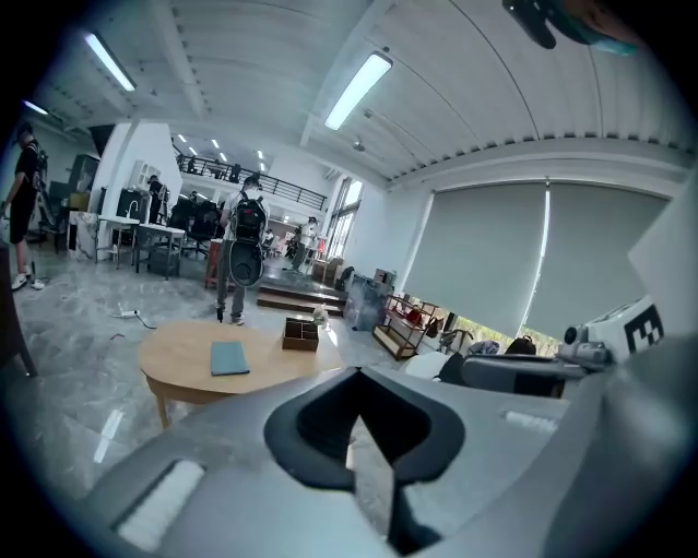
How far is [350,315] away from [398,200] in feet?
7.55

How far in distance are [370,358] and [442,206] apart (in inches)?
93.04

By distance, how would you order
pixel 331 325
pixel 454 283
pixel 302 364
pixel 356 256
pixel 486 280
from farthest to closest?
1. pixel 356 256
2. pixel 331 325
3. pixel 454 283
4. pixel 486 280
5. pixel 302 364

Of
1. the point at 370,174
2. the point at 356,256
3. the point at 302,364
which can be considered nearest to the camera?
the point at 302,364

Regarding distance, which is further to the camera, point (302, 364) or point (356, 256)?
point (356, 256)

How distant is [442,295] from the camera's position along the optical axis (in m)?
1.96

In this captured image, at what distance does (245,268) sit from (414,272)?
7.324ft

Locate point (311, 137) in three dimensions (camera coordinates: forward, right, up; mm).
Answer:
(2222, -627, 2361)

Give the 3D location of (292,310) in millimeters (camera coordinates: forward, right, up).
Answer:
(2423, -871, -483)

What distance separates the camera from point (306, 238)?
13.432 ft

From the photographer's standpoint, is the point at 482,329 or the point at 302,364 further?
the point at 482,329

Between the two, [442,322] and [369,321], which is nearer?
[442,322]

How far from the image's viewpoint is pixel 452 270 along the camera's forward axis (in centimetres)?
190.4

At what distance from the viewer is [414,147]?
6.313 feet

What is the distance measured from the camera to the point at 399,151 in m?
2.11

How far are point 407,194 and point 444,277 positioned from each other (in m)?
1.68

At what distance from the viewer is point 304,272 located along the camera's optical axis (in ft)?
14.39

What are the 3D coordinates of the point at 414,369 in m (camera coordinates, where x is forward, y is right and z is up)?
(1.222, 0.551, -0.767)

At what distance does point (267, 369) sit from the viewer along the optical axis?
0.61m

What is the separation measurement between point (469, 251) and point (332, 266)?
3194 mm

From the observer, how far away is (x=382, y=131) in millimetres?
1788

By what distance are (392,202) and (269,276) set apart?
277.7 centimetres

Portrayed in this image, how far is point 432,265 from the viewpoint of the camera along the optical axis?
2184 mm
